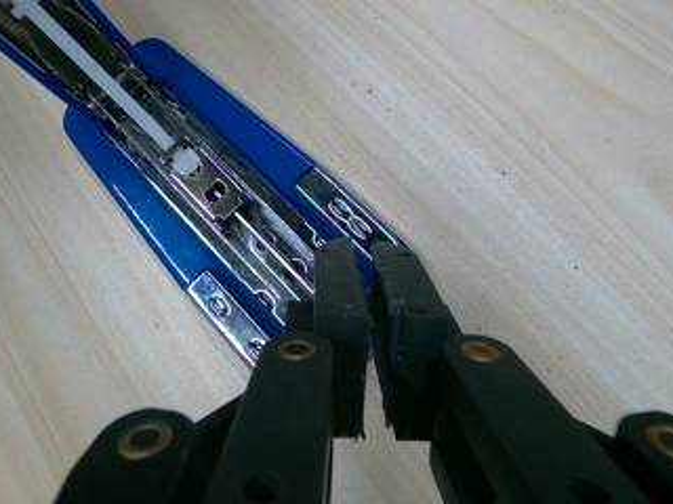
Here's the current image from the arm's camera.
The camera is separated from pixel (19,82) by 17.6 cm.
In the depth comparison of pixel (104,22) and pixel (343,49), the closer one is pixel (104,22).
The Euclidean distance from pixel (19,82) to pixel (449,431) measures 20.2 cm.
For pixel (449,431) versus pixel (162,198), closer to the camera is pixel (449,431).
